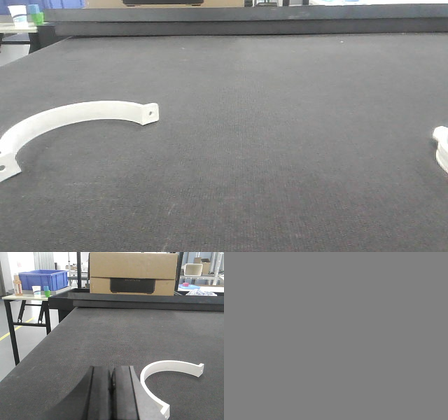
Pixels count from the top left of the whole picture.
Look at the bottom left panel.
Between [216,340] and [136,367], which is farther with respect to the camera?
[216,340]

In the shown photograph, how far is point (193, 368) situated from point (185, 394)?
78mm

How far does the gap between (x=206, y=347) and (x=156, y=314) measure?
0.35m

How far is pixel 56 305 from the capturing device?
1.34 metres

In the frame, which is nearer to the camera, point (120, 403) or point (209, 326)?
point (120, 403)

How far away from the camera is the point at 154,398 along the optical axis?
0.29 metres

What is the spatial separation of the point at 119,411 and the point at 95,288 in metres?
0.90

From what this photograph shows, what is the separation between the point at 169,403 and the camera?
1.023 ft

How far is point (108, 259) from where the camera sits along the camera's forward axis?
0.90m

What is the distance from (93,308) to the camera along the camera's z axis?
95.6 cm

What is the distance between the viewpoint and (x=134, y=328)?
0.67 meters

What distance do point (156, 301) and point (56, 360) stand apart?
2.165 ft

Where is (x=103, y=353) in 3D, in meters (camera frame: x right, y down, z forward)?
(-0.013, 0.069, 0.479)

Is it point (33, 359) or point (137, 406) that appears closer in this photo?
point (137, 406)

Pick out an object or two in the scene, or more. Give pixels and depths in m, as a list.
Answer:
- cardboard box [133,267]: 0.902 m
- PVC pipe [168,364]: 0.402 m
- separate side table [21,297]: 1.368 m
- blue bin [42,279]: 1.447 m

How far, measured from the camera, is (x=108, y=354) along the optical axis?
0.47 meters

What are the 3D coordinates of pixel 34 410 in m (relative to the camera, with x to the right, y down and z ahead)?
(-0.123, 0.139, 0.292)

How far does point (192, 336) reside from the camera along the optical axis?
606 millimetres
